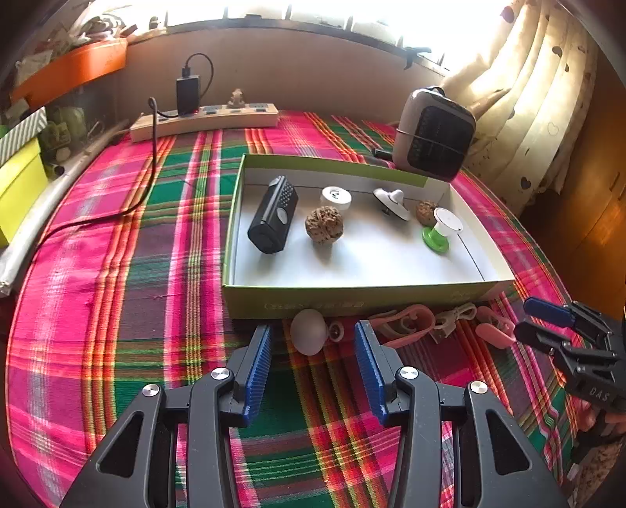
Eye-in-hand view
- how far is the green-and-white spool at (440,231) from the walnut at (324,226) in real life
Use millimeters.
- The distance is about 118 mm.
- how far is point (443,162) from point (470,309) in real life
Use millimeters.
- The distance is about 231 mm.
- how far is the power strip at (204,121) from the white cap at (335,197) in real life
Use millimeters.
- The distance is about 273 mm.
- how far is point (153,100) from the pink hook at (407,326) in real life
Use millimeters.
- The distance is about 293 mm.
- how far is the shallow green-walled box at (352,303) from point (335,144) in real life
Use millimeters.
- The distance is about 292 mm.
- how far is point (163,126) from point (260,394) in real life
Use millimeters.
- The distance is about 398 mm.
